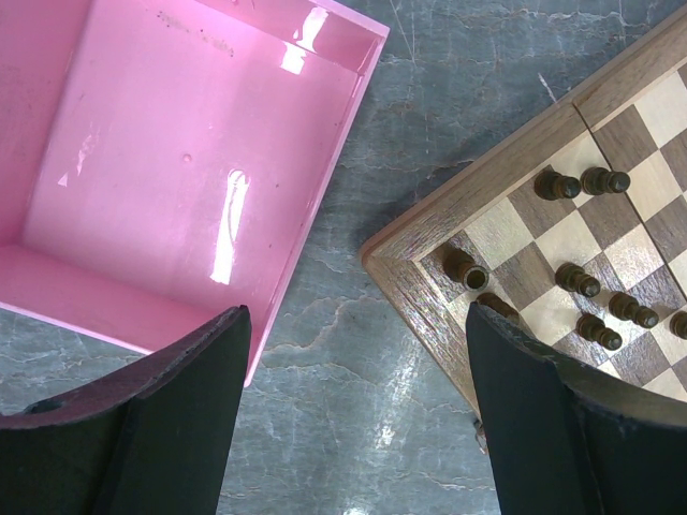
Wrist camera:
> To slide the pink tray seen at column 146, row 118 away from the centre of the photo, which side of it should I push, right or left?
right
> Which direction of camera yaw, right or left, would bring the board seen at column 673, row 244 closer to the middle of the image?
right
